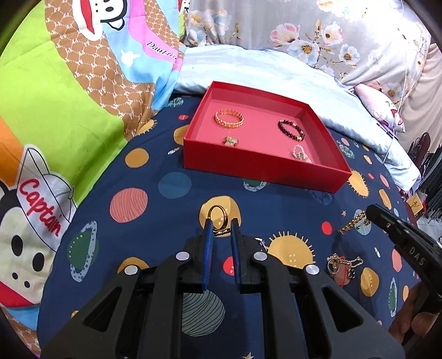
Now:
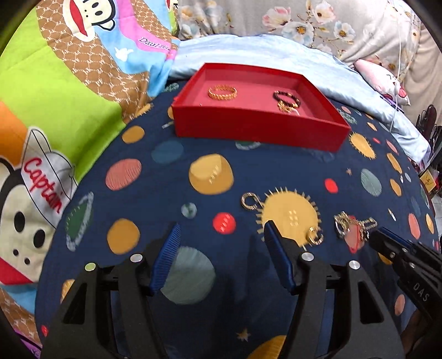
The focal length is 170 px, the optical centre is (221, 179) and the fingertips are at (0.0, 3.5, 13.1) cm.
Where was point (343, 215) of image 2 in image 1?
[335, 256]
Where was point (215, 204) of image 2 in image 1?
[225, 247]
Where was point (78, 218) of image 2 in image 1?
[81, 248]
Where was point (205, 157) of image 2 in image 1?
[215, 198]
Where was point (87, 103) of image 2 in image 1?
[88, 117]
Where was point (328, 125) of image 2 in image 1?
[332, 171]
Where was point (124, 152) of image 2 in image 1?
[127, 179]
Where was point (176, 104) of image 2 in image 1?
[188, 137]
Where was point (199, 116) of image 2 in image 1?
[209, 153]
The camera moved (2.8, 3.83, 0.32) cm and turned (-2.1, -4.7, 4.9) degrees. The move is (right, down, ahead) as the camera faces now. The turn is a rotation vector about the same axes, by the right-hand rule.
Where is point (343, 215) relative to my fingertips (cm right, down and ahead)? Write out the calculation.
In image 1: (335, 256)
Lens distortion: too large to triangulate
Depth by eye ≈ 15.3 cm
Right of the camera ≈ 13.9 cm
Down from the camera ≈ 4.1 cm
From the fingertips = (right, down, depth) − fingertips = (13.9, 4.1, 15.3) − (0.0, 3.5, 13.1) = (13.9, 0.6, 2.2) cm
Between the fingers? no
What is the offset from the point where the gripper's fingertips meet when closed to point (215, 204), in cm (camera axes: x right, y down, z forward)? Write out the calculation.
In image 1: (225, 247)
Lens distortion: too large to triangulate
Depth by eye ≈ 16.1 cm
Right of the camera = (x − centre x) × depth ÷ focal length = (215 − 221) × 16.1 ÷ 170 = -0.6 cm
Down from the camera = (y − centre y) × depth ÷ focal length = (204 − 179) × 16.1 ÷ 170 = 2.4 cm
From the fingertips = (right, down, depth) − fingertips = (-0.6, 2.4, 16.1) − (0.0, 3.5, 13.1) = (-0.6, -1.1, 3.0) cm
Between the fingers? no
